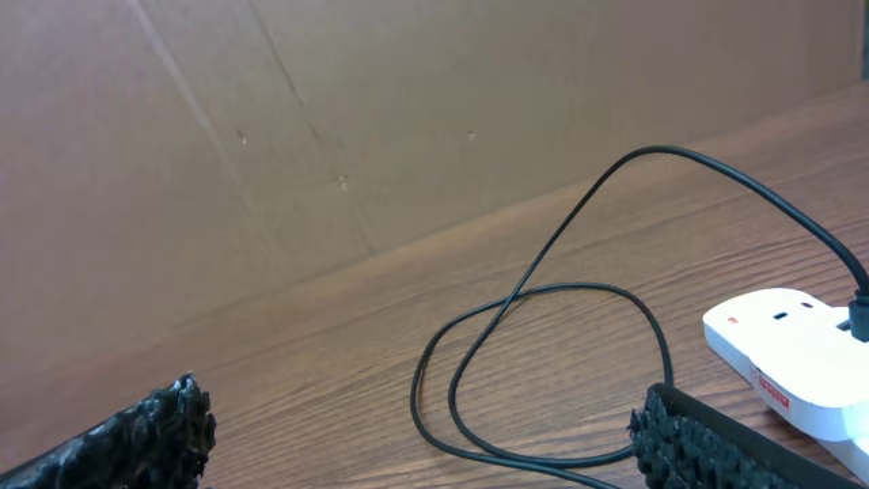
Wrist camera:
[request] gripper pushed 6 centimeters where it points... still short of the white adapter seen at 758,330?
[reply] yes
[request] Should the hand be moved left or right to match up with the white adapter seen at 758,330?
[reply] The answer is right.
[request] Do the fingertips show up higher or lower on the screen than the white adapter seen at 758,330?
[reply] In the photo, the fingertips appear lower than the white adapter seen at 758,330.
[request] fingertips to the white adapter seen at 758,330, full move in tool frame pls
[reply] It's 20.0 centimeters to the right, 8.9 centimeters down and 15.1 centimeters forward in the gripper's frame.
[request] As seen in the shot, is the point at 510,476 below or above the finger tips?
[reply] In the shot, the point at 510,476 is below the finger tips.
